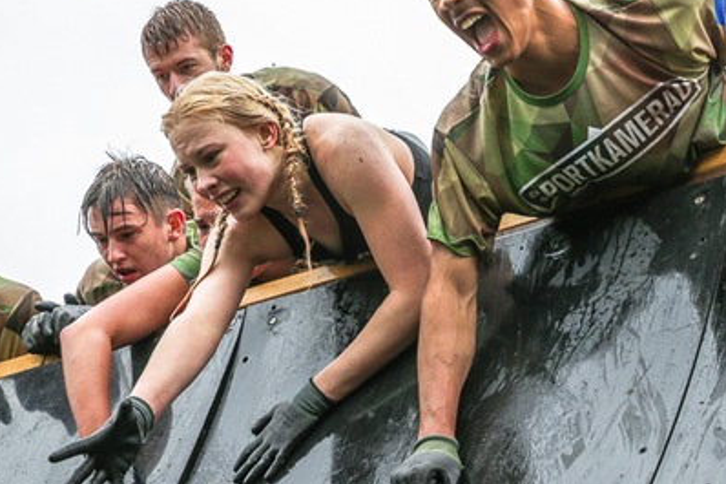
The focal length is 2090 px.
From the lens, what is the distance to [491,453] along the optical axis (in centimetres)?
392

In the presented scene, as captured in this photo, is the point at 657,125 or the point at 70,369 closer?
the point at 657,125

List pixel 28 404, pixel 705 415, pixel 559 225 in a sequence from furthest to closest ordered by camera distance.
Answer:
1. pixel 28 404
2. pixel 559 225
3. pixel 705 415

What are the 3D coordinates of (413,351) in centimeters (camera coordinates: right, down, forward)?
(10, 23, 437)

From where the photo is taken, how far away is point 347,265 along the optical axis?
4.75 metres

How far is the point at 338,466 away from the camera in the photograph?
425 cm

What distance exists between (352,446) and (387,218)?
477mm

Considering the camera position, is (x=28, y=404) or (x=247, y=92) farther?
(x=28, y=404)

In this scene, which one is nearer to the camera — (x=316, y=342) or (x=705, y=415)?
(x=705, y=415)

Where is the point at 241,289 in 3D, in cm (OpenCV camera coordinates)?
(-27, 11, 471)

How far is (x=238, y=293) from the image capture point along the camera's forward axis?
4.70 meters

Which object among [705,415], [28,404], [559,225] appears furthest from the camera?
[28,404]

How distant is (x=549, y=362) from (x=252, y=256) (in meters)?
0.93

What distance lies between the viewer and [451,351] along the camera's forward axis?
408 centimetres

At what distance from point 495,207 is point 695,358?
2.12 ft

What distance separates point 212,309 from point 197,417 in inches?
10.8

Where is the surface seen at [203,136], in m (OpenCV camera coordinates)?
(-0.33, -0.22, 4.33)

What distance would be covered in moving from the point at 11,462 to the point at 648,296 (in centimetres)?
187

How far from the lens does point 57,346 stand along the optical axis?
524cm

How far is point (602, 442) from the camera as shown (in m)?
3.74

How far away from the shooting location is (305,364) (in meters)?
4.65

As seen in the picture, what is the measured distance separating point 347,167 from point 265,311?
2.16ft

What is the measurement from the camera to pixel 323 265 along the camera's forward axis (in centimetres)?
483
